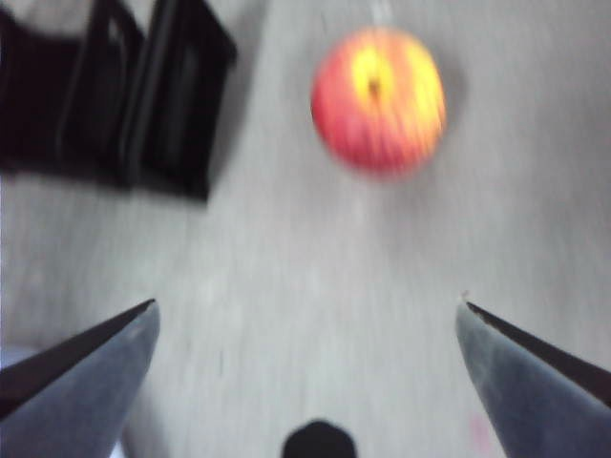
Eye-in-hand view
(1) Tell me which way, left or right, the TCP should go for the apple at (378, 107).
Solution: right
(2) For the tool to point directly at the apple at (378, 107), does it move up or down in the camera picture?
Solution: up
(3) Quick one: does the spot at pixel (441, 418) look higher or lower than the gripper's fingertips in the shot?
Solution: lower
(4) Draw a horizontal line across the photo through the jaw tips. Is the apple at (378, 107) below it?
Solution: no
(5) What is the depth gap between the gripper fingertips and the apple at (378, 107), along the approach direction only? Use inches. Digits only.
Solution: 4.4
